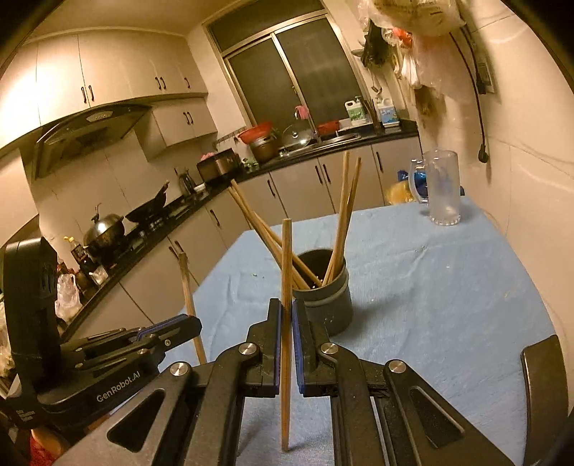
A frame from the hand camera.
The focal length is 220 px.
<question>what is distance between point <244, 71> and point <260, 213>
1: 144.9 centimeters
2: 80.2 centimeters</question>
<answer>1</answer>
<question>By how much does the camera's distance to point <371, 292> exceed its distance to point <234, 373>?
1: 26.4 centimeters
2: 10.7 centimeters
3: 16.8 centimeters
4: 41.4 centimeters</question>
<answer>1</answer>
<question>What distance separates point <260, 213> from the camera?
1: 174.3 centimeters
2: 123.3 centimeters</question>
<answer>1</answer>
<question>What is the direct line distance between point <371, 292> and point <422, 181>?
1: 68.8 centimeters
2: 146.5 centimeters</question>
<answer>1</answer>
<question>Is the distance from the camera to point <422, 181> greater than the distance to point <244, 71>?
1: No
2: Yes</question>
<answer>1</answer>
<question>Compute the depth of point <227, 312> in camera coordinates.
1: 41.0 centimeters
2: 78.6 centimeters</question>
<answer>1</answer>
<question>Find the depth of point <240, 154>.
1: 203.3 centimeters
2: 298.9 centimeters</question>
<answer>1</answer>
